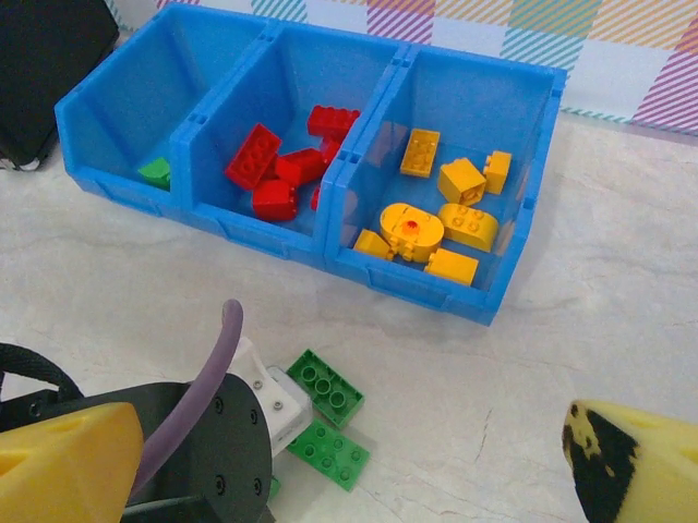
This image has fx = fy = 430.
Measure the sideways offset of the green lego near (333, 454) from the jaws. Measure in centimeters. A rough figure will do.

1 to the left

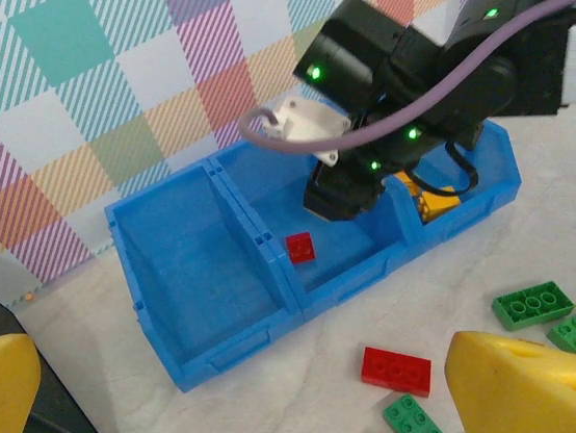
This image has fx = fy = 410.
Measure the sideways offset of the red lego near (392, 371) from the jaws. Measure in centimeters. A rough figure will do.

16 to the right

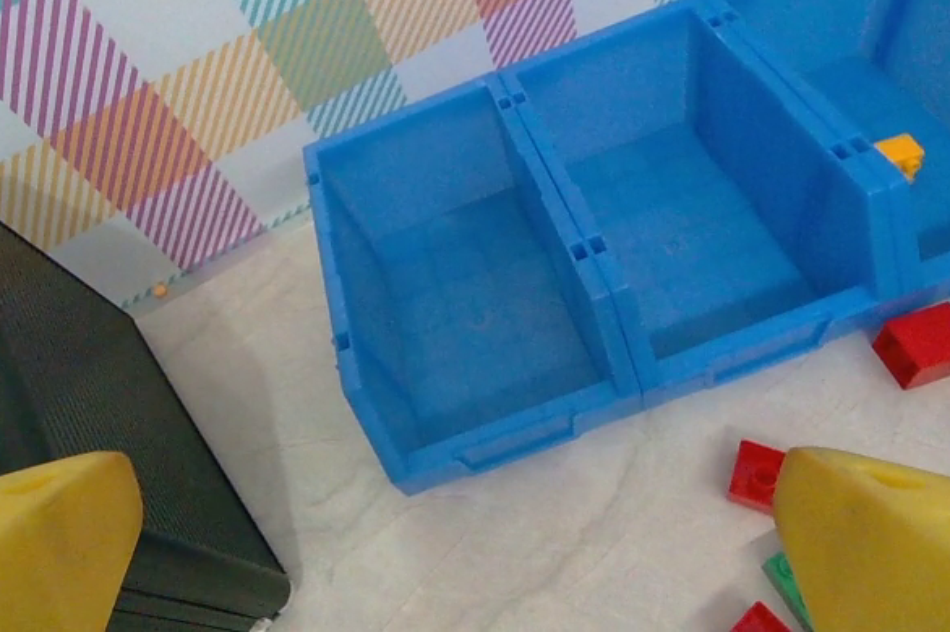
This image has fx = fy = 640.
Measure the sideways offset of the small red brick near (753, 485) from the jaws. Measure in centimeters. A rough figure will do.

17 to the right

